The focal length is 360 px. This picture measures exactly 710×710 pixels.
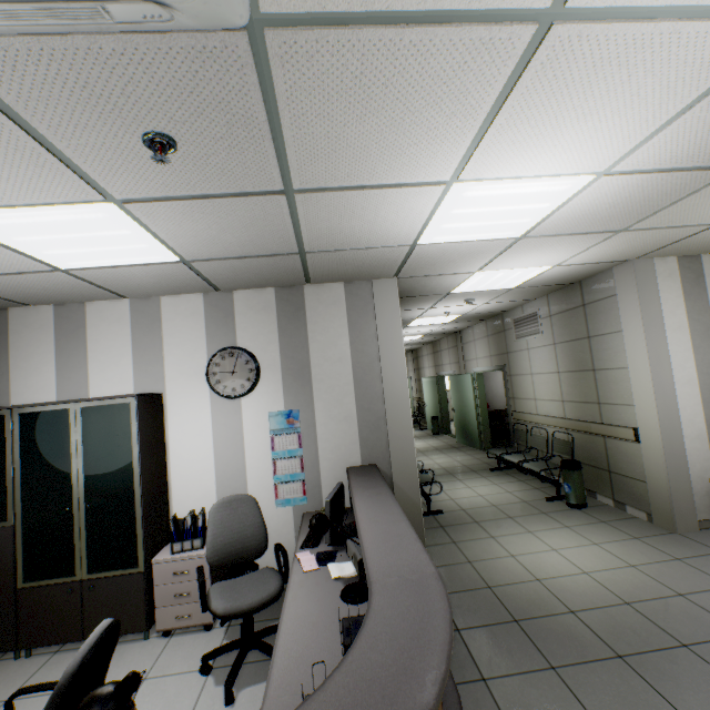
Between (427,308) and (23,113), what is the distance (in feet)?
18.5

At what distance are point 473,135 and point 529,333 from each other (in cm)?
571

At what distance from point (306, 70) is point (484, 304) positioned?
5692 millimetres

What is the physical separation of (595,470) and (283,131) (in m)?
6.13

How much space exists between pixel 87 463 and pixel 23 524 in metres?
0.73

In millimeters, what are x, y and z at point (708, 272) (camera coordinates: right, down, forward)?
(4463, -1044, 4484)

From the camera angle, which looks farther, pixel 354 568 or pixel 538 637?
pixel 538 637

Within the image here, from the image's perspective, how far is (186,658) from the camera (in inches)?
115

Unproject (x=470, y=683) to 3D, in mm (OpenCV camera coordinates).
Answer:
(792, 2246, 2424)

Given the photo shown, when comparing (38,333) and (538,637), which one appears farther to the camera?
(38,333)

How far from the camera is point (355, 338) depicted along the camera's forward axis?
410cm

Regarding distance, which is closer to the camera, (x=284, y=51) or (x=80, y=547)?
(x=284, y=51)

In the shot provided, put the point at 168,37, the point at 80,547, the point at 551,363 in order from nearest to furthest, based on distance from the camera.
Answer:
the point at 168,37, the point at 80,547, the point at 551,363

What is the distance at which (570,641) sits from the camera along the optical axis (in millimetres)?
2701

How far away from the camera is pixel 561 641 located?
2.71 m

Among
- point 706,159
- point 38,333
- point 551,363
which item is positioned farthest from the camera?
point 551,363

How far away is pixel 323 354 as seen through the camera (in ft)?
13.3

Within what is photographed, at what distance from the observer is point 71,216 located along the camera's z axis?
7.10 ft

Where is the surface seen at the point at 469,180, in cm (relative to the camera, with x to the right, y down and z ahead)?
(72, -109, 222)

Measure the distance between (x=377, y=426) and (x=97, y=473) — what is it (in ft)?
9.04

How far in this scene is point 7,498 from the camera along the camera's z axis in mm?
3199

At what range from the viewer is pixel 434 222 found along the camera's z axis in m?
2.76

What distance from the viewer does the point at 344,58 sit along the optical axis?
4.23 feet
